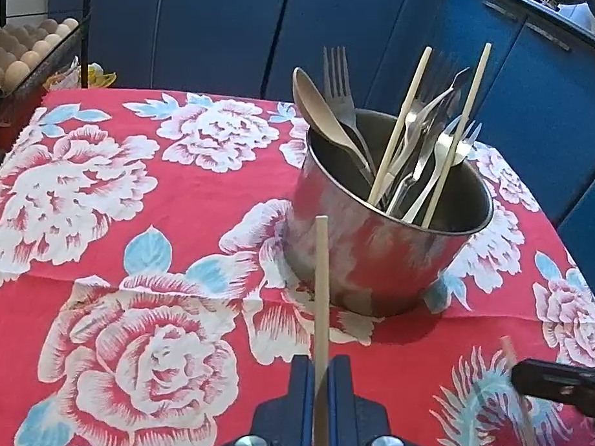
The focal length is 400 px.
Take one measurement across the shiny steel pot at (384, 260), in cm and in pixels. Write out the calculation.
True size ≈ 10.4 cm
Edges: (289, 211), (460, 248)
Size in pixels = √((460 − 289)² + (248 − 211)²) = 175 px
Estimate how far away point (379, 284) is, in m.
0.228
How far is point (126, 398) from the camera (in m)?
0.173
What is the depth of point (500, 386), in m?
0.241
